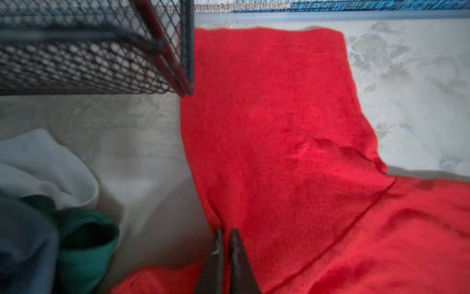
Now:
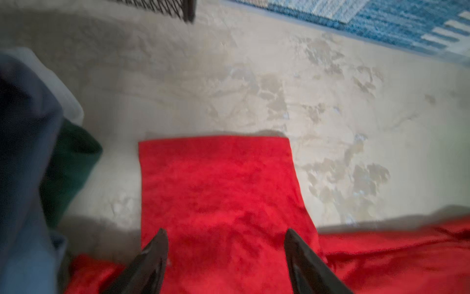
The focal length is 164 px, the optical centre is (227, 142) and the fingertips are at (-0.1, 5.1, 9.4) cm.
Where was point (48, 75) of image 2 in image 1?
[61, 153]
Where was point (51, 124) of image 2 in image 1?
[45, 255]
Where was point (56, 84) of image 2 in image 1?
[69, 162]
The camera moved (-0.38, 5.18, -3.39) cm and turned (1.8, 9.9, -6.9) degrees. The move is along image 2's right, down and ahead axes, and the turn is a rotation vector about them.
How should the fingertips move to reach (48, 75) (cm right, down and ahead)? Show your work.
Same point in image 1: (61, 153)
Lens distortion: small, but non-square pixels can throw off triangulation
Estimated depth ~ 15.2 cm
Right of the camera ~ -16.6 cm
Down from the camera ~ -5.9 cm
From the fingertips = (right, down, depth) - fingertips = (-16.6, -5.9, 15.2) - (-0.1, 5.1, 9.4) = (-16.5, -11.0, 5.8) cm
Would closing now pinch that exact spot? no
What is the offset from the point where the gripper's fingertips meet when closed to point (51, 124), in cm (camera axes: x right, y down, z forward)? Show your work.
Same point in image 1: (45, 255)
Lens distortion: small
Corrected for the turn = (45, 255) rotated by (-1.8, -9.9, 6.9) degrees = (-59, 264)
Shift in y = 264 - 124 = 140 px
Pixels from centre = 264 - 142 = 122 px
Depth = (focal length * move down - pixels from centre * move ahead) / shift = (164 * 5.18 - 122 * (-3.39)) / 140 = (849.52 - (-413.58)) / 140 = 1263.1 / 140 = 9.0 cm
Right of the camera = (x - centre x) * depth / focal length = (51 - 227) * 9.0 / 164 = -9.7 cm
Down from the camera = (y - centre y) * depth / focal length = (124 - 142) * 9.0 / 164 = -1.0 cm
From the fingertips = (right, down, depth) - fingertips = (-9.7, -1.0, 9.0) - (-0.1, 5.1, 9.4) = (-9.6, -6.1, -0.4) cm
Would closing now pinch that exact spot? no
